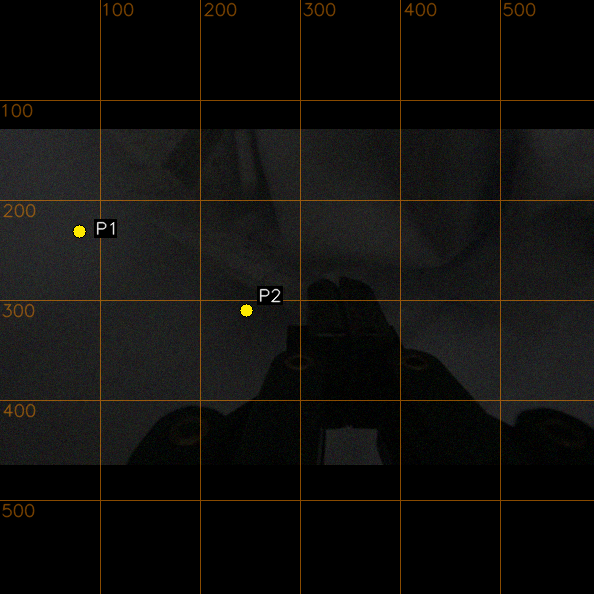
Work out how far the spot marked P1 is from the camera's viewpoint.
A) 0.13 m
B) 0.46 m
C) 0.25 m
A) 0.13 m
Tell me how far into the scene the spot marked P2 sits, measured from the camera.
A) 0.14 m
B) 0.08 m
A) 0.14 m
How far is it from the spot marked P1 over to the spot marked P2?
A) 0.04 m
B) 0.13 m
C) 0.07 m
C) 0.07 m
